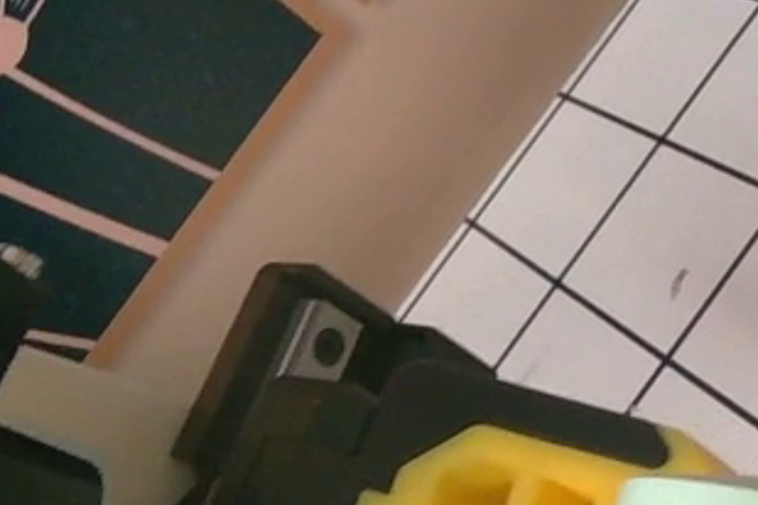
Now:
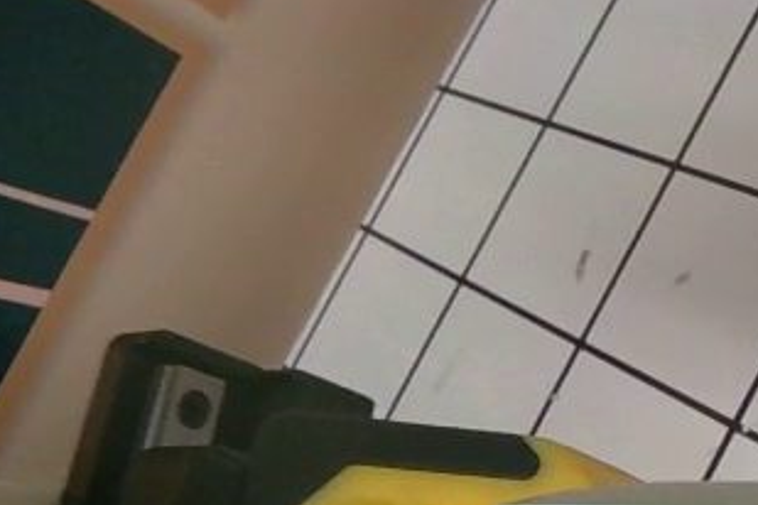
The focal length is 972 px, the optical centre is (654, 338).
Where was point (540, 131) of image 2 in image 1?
[654, 147]
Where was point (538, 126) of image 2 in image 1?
[652, 142]
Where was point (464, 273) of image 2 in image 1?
[561, 276]
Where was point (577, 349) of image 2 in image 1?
[663, 365]
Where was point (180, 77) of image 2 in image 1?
[317, 54]
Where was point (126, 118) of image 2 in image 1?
[262, 88]
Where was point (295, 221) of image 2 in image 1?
[404, 207]
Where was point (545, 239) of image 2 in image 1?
[645, 252]
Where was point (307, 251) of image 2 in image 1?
[411, 237]
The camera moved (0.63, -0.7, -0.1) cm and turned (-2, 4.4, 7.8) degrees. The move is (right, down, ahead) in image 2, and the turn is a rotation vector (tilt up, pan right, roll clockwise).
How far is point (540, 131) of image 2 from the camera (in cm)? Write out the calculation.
In image 1: (654, 147)
Lens distortion: small
With the camera's turn undone = (654, 147) rotated by (2, -4.4, -7.8) degrees = (551, 118)
Parallax in y = 118 − 131 = -13 px
Pixels from centre = 118 − 338 = -220 px
Depth = (focal length × move down − pixels from centre × move ahead) ÷ parallax = (972 × (-0.7) − (-220) × (-0.1)) ÷ (-13) = (-680.4 − 22) ÷ (-13) = -702.4 ÷ (-13) = 54.0 cm
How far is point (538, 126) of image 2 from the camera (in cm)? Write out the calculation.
In image 1: (652, 142)
Lens distortion: small
With the camera's turn undone = (652, 142) rotated by (2, -4.4, -7.8) degrees = (548, 113)
Parallax in y = 113 − 126 = -13 px
Pixels from centre = 113 − 338 = -225 px
Depth = (focal length × move down − pixels from centre × move ahead) ÷ parallax = (972 × (-0.7) − (-225) × (-0.1)) ÷ (-13) = (-680.4 − 22.5) ÷ (-13) = -702.9 ÷ (-13) = 54.1 cm
